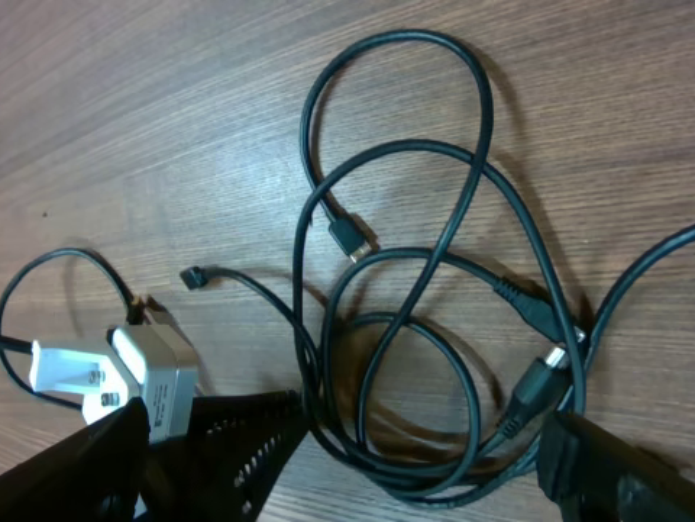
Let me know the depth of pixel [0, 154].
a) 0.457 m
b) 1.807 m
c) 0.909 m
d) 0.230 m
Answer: a
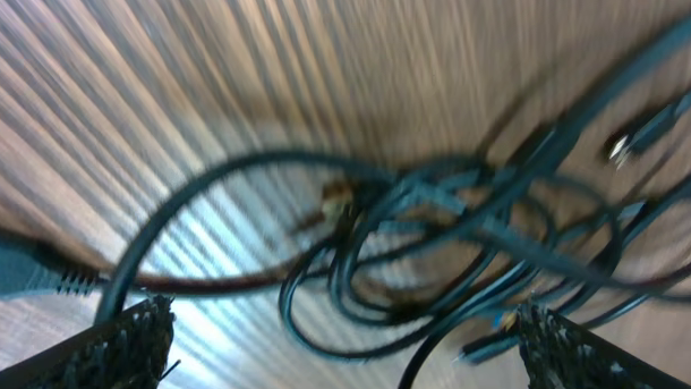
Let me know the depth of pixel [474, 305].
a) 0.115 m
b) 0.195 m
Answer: b
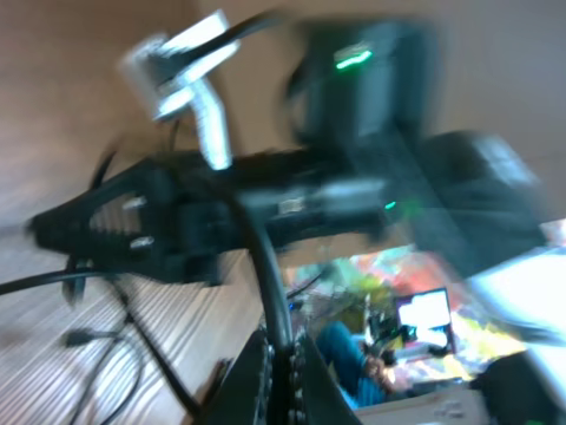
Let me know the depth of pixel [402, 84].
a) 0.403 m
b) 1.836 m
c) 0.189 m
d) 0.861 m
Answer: c
